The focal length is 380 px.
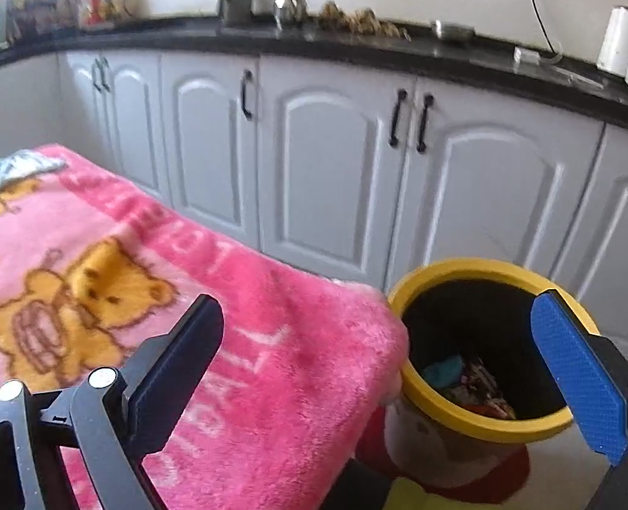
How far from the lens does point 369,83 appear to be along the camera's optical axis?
725 millimetres

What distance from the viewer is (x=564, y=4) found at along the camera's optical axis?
0.784 m

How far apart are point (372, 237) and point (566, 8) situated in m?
0.946

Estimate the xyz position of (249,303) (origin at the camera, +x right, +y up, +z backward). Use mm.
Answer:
(-60, -45, -346)

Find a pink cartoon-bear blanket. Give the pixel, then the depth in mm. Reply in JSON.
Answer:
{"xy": [65, 286], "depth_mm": 343}

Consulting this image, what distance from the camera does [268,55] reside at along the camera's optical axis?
0.803m

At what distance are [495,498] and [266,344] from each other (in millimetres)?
491

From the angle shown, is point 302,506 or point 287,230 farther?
point 287,230

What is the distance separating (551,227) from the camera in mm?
691

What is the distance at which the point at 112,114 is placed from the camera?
4.060 feet

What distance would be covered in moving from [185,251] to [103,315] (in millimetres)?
126

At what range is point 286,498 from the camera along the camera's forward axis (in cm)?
20.5

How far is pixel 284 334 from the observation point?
0.313m

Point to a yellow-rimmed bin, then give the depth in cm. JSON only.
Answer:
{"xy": [496, 430], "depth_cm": 28.3}

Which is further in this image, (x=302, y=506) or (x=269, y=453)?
(x=269, y=453)

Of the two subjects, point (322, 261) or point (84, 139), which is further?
point (84, 139)

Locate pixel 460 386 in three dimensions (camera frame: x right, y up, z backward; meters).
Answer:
(0.214, -0.208, -0.525)

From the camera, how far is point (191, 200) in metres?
1.223

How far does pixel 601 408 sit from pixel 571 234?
2.562 feet
